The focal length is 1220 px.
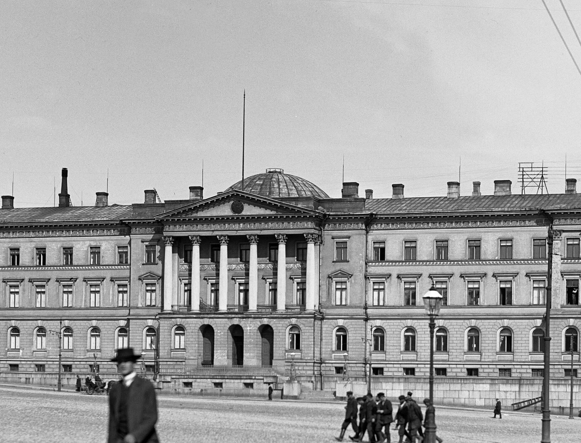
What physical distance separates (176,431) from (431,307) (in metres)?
9.33

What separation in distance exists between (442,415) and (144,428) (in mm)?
54598

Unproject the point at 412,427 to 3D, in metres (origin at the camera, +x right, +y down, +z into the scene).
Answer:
(3.47, 5.86, 34.60)

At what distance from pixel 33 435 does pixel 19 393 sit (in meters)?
39.7

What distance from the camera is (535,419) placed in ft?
219

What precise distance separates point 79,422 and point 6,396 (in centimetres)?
2303

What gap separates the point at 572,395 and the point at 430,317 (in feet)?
155

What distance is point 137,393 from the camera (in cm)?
1254

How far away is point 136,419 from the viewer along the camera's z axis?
41.0ft

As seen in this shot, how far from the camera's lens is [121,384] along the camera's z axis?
12.8 meters

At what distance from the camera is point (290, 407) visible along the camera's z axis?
66574 millimetres

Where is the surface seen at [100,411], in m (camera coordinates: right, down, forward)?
(-7.77, 7.76, 50.10)

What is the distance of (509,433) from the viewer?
4642 centimetres

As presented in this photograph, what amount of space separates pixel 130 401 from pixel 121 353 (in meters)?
0.73

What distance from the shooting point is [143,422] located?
12521mm

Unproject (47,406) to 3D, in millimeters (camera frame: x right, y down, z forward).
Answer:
(-10273, 7825, 51755)

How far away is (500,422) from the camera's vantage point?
58272 millimetres

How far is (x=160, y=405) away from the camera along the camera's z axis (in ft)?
195
